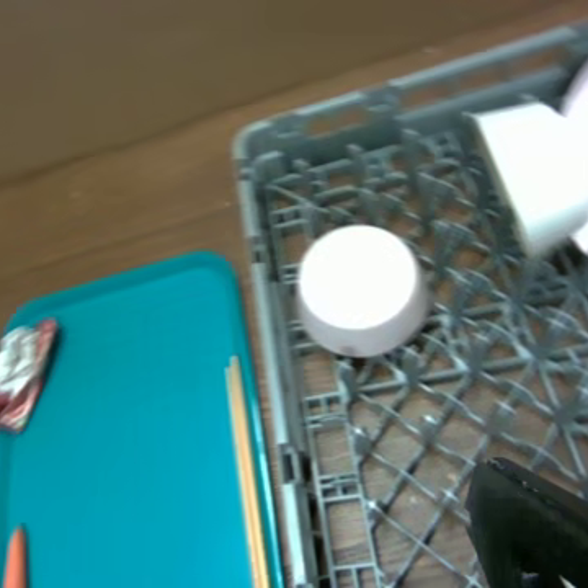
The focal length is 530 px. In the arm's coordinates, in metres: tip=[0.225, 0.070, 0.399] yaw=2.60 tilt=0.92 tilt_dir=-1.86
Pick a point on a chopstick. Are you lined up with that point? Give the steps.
Chopstick: at (237, 409)
Going straight down, the gripper lands at: (372, 533)
Offset right in the picture ≈ -0.118 m
Offset up in the picture ≈ 0.113 m
Picture right, in the arm's axes = (cos(yaw), sin(yaw)) = (cos(2.60), sin(2.60)) = (-0.857, 0.516)
Picture up, in the arm's axes = (-sin(yaw), cos(yaw)) = (-0.516, -0.857)
Move = offset right × picture right + offset up × picture up = -0.118 × (-0.857, 0.516) + 0.113 × (-0.516, -0.857) = (0.043, -0.158) m
Target = tip + move = (0.225, 0.070) + (0.043, -0.158) = (0.268, -0.088) m
Length of the move = √(0.043² + (-0.158)²) = 0.164 m
Lined up (within 0.02 m)? 0.164 ≥ 0.02, so no
